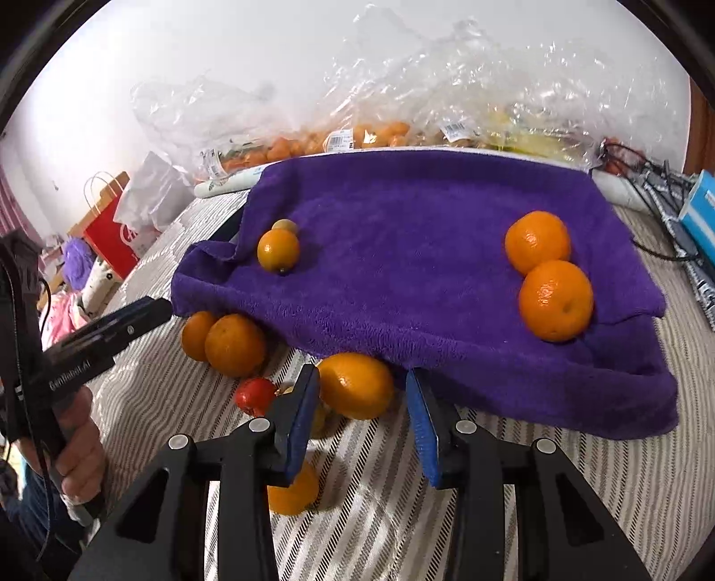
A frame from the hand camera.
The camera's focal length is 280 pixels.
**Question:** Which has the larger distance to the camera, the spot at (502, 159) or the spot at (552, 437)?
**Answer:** spot at (502, 159)

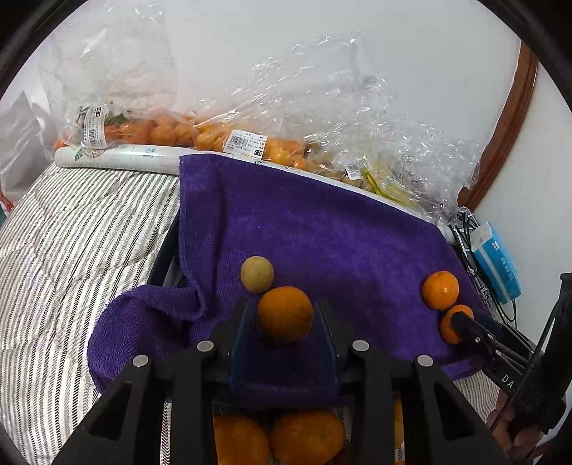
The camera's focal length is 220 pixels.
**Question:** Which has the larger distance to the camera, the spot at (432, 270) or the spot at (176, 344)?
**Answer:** spot at (432, 270)

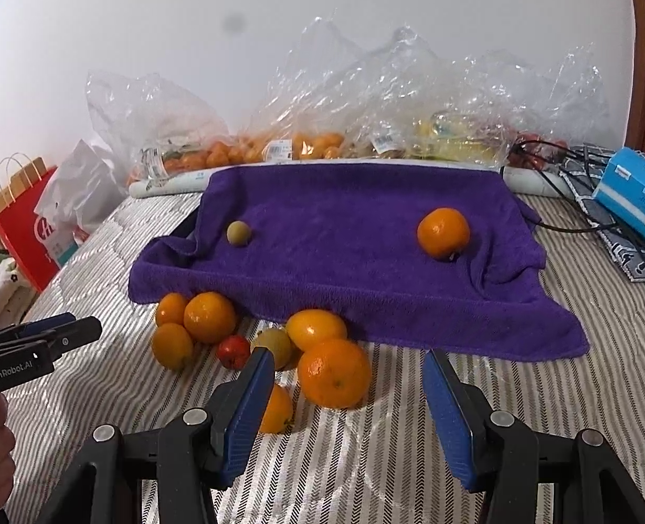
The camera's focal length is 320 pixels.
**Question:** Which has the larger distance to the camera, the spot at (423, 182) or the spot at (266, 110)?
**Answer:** spot at (266, 110)

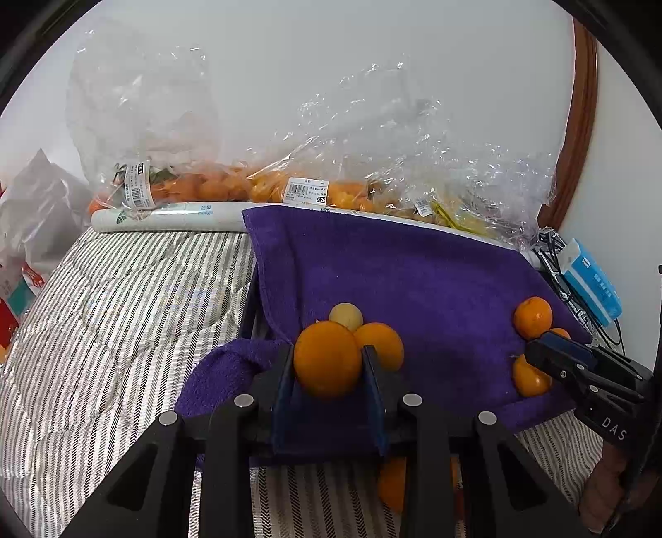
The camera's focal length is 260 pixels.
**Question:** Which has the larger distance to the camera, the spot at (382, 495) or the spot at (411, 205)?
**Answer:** spot at (411, 205)

